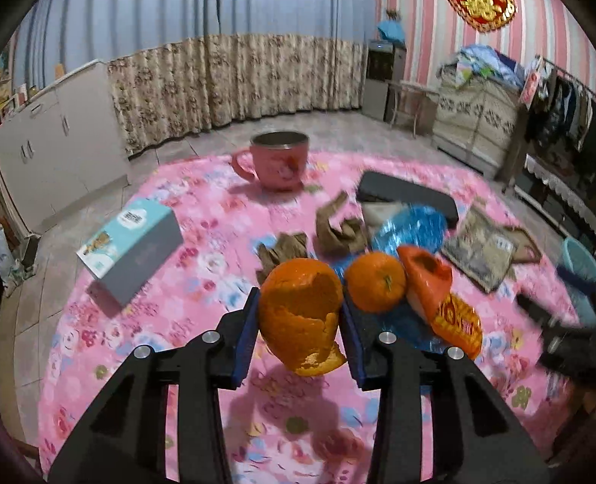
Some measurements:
- the pink floral tablecloth at (207, 230) depth (millimeters): 262
- more distant of the hollow orange peel at (298, 321) / the pink mug at (281, 162): pink mug
- the orange wrapper at (442, 298)-to-surface at (182, 135) depth gap (millimeters): 1783
- true distance the orange wrapper at (442, 298) to the surface at (178, 199) (millimeters): 339
- additional distance the surface at (298, 62) beyond the surface at (474, 349) (millimeters): 1808
- the surface at (334, 160) or the surface at (178, 199) nearer camera: surface at (178, 199)
